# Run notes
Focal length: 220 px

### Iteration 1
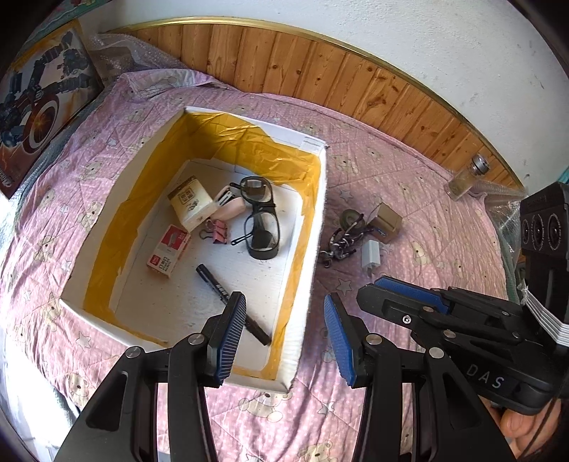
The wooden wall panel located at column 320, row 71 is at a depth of 44.6 cm.
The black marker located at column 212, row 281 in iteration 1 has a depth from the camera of 26.9 cm.

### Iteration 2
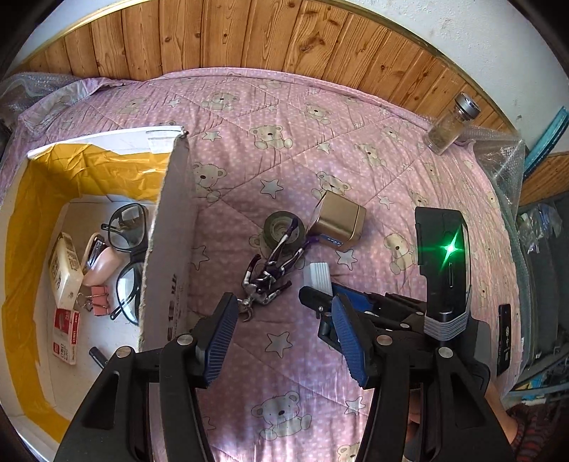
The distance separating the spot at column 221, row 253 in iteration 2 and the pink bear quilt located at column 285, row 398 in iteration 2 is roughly 17.2 cm.
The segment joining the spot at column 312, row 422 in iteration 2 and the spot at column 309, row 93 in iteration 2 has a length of 55.2 cm.
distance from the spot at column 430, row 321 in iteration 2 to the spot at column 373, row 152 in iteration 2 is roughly 33.6 cm
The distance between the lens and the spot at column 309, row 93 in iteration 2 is 38.4 cm.
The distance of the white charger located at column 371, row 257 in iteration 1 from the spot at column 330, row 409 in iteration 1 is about 24.3 cm.
